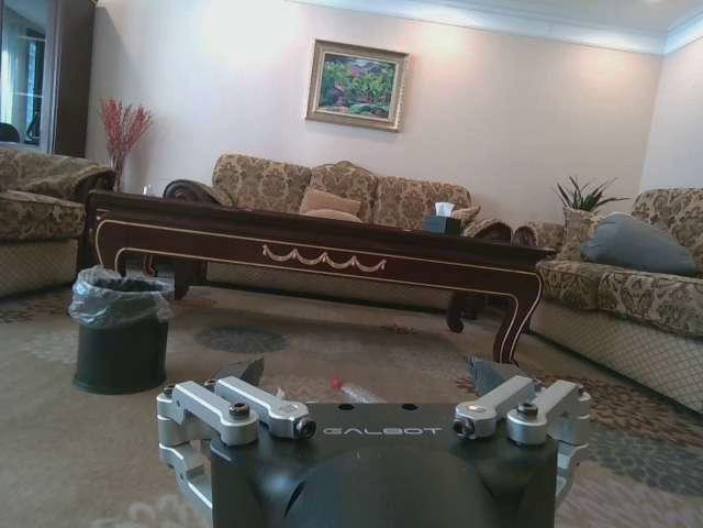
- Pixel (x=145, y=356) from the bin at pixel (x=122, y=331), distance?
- 0.10m.
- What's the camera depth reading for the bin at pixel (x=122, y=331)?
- 1.06m.
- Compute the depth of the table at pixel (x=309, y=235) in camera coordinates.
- 1.58m.
